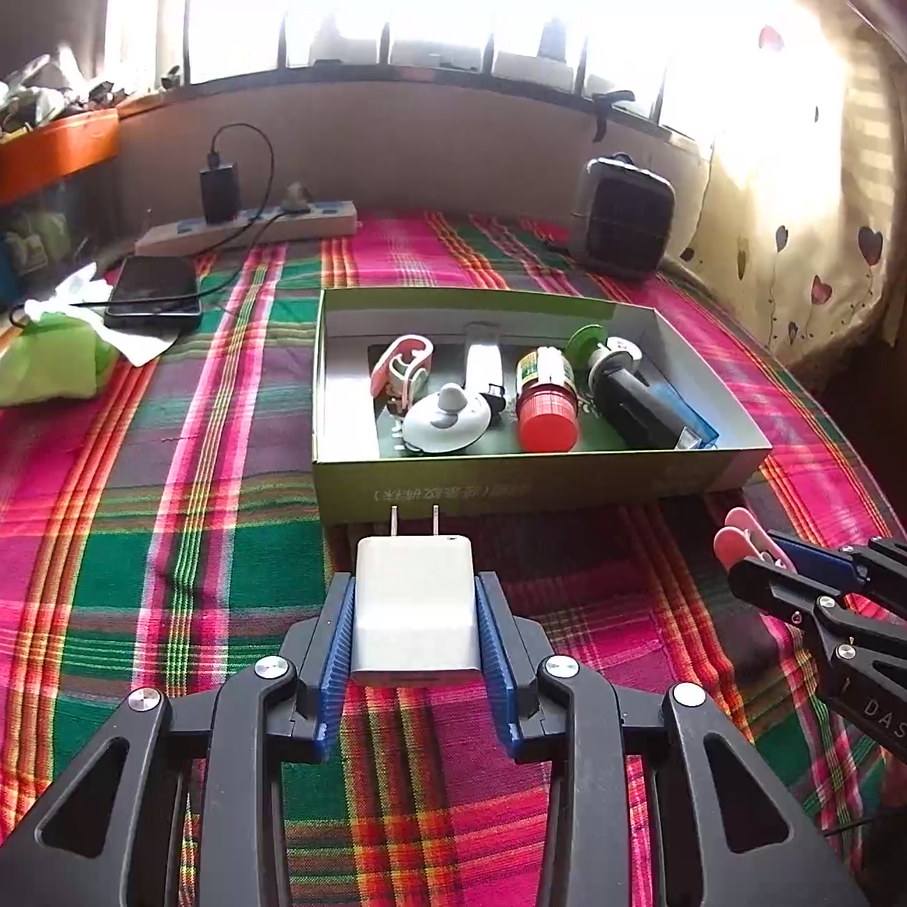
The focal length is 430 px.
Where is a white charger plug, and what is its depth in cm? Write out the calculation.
Position in the image: (414, 615)
Endpoints: (354, 596), (476, 596)
Apparent size = 476 - 354 = 122 px
Actual size ≈ 3.2 cm
Distance = focal length × actual size / apparent size = 430 × 3.2 / 122 = 11.3 cm
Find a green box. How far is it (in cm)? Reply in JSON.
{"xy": [525, 482], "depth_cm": 16.5}
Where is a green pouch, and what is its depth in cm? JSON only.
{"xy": [50, 356], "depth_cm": 18.4}
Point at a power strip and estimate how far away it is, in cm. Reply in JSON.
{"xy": [252, 227], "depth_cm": 38.6}
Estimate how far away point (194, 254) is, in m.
0.38
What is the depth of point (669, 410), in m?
0.20
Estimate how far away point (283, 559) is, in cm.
16.1
